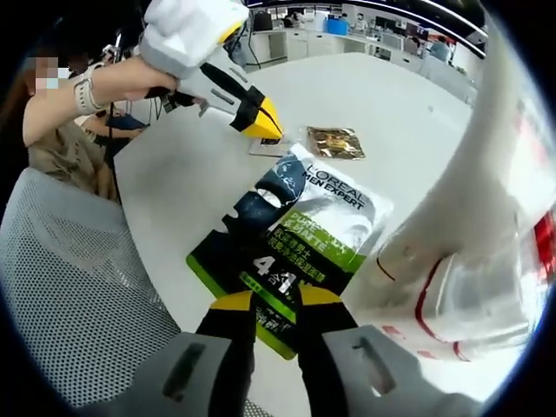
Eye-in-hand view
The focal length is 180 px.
<question>Which is further off, the point at column 371, row 71 or the point at column 326, row 188?</question>
<answer>The point at column 371, row 71, by depth.</answer>
<question>Find which of the point at column 242, row 179 and the point at column 195, row 66 lies farther from the camera.</question>
<answer>the point at column 242, row 179</answer>
<question>Depth check: which is nearer the camera, the point at column 285, row 130 or the point at column 268, row 196?</question>
<answer>The point at column 268, row 196, it seems.</answer>
<question>What distance is the point at column 305, row 297 from the camera at?</question>
<answer>Close to 9.3 cm.</answer>
<question>how far between the point at column 326, row 188 and the point at column 195, row 66</question>
<answer>Looks like 15.7 cm.</answer>
